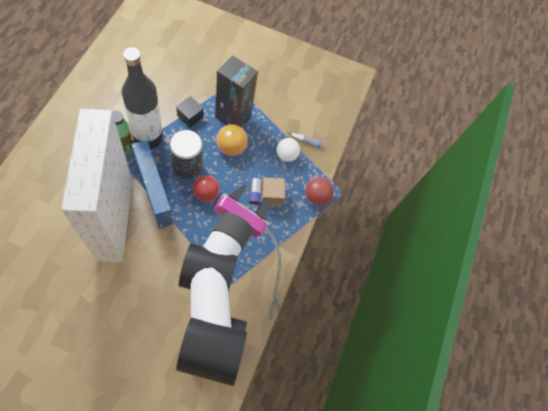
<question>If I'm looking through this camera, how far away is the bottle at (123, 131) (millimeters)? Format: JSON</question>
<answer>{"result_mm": 1077}</answer>
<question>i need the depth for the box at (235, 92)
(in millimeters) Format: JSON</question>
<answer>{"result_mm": 1092}</answer>
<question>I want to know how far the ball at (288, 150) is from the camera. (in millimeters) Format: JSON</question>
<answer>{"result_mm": 1168}</answer>
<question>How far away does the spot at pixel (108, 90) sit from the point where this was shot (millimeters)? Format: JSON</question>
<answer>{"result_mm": 1234}</answer>
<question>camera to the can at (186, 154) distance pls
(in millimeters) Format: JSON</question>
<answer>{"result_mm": 1062}</answer>
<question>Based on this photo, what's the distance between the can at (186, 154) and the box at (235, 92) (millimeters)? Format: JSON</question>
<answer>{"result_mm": 182}</answer>
